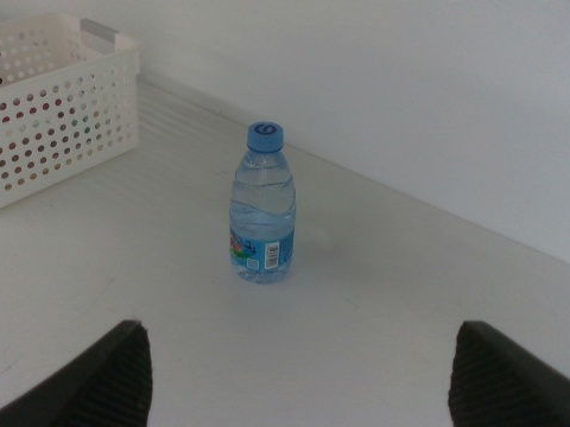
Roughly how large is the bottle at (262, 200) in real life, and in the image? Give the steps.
Actual size ≈ 15.8 cm
Opposite edges: (262, 122), (262, 282)
Apparent size = 282 − 122 = 160 px
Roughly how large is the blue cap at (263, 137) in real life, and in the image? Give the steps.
Actual size ≈ 3.1 cm
Opposite edges: (247, 137), (283, 137)
Apparent size = 283 − 247 = 36 px
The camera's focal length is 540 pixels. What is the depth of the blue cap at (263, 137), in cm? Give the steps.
Depth = focal length × actual size ÷ apparent size = 540 × 3.1 ÷ 36 = 46.5 cm
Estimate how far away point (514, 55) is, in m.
0.52
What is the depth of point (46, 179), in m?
0.64
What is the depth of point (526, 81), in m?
0.52
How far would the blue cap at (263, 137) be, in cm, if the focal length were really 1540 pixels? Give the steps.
Depth = focal length × actual size ÷ apparent size = 1540 × 3.1 ÷ 36 = 132.6 cm
